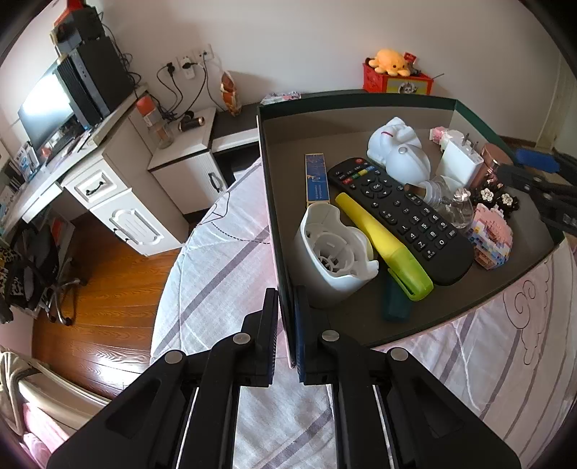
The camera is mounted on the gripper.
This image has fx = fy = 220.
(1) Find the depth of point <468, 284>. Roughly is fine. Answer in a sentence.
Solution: The distance between the lens and point <468, 284> is 132 millimetres.
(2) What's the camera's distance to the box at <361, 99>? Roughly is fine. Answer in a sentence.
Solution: From where the picture was taken, the box at <361, 99> is about 206 millimetres away.
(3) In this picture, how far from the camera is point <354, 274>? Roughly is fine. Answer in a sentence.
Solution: The estimated depth of point <354, 274> from the camera is 116 millimetres.
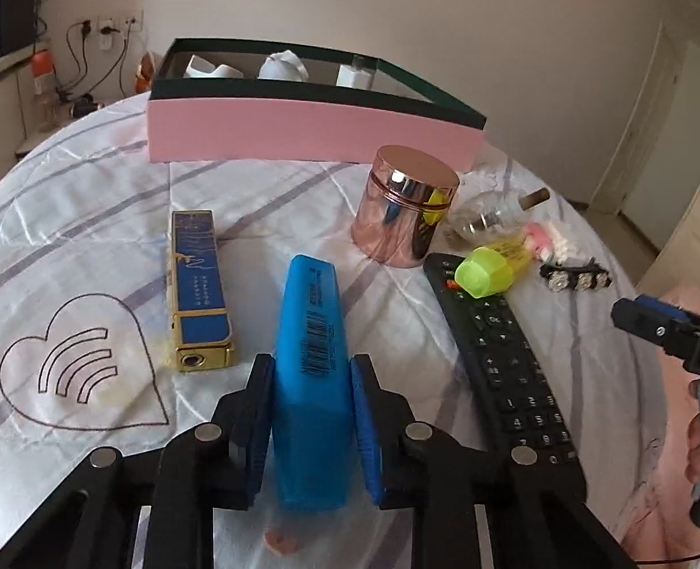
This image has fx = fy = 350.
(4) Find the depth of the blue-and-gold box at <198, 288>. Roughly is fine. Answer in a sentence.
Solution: The distance between the lens and the blue-and-gold box at <198, 288> is 122 millimetres.
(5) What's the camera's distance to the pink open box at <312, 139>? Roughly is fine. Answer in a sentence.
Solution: From where the picture was taken, the pink open box at <312, 139> is about 238 millimetres away.
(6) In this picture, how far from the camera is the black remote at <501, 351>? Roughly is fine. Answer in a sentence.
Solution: The estimated depth of the black remote at <501, 351> from the camera is 141 millimetres.
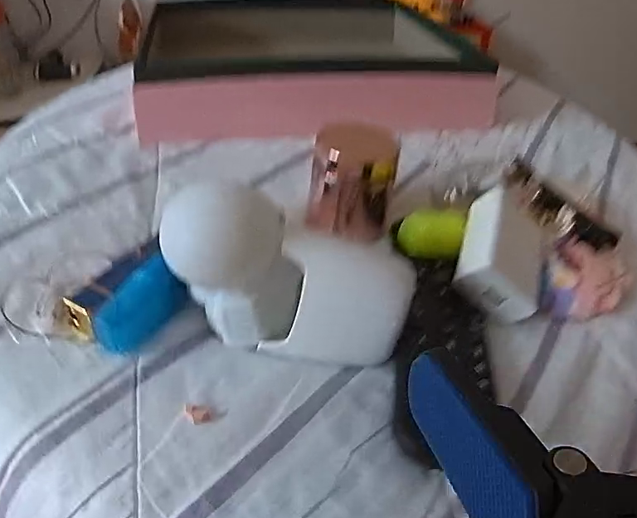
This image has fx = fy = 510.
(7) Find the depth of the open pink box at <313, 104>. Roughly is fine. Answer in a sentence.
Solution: The distance between the lens and the open pink box at <313, 104> is 351 millimetres.
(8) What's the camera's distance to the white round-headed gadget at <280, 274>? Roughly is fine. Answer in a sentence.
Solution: From where the picture was taken, the white round-headed gadget at <280, 274> is about 191 millimetres away.
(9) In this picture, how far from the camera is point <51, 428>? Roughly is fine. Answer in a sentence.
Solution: The estimated depth of point <51, 428> from the camera is 167 millimetres.
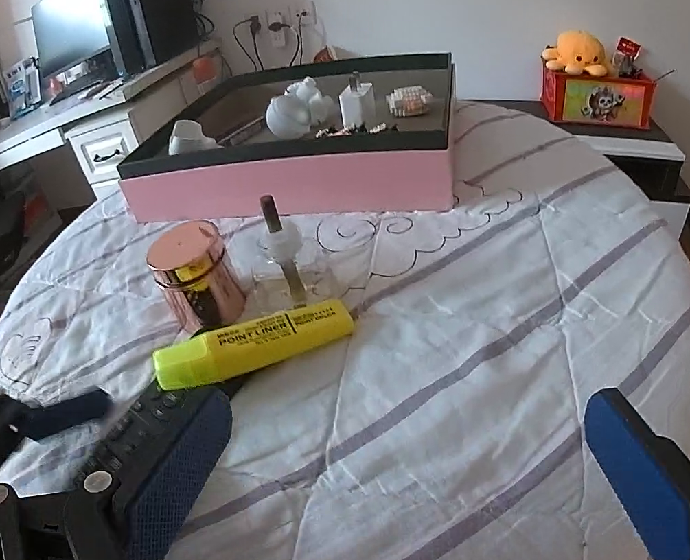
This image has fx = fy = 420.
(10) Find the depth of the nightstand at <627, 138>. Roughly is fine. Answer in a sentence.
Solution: The distance between the lens and the nightstand at <627, 138> is 945 millimetres.
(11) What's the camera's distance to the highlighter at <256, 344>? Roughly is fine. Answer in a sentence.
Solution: From where the picture was taken, the highlighter at <256, 344> is about 198 millimetres away.
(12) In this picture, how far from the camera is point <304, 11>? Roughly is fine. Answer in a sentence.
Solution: The estimated depth of point <304, 11> from the camera is 1180 millimetres.
